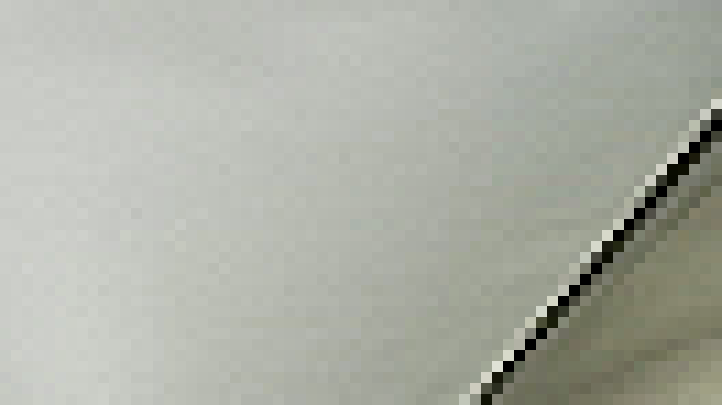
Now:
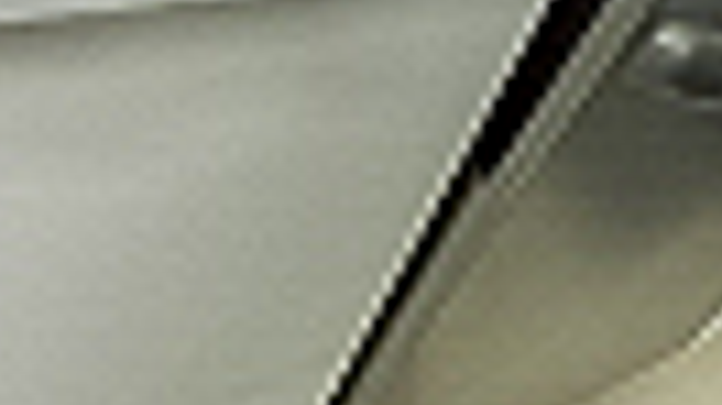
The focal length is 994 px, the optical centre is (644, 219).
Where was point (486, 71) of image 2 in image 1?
out of view
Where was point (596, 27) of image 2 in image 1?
out of view
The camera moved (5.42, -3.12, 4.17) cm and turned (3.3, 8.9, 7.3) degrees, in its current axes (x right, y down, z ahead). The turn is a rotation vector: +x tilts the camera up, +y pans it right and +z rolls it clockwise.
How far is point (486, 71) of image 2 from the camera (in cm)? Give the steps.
In image 1: out of view, so can't triangulate
Depth ~ 35.2 cm
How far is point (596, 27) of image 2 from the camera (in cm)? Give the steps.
In image 1: out of view, so can't triangulate
Depth ~ 33.9 cm
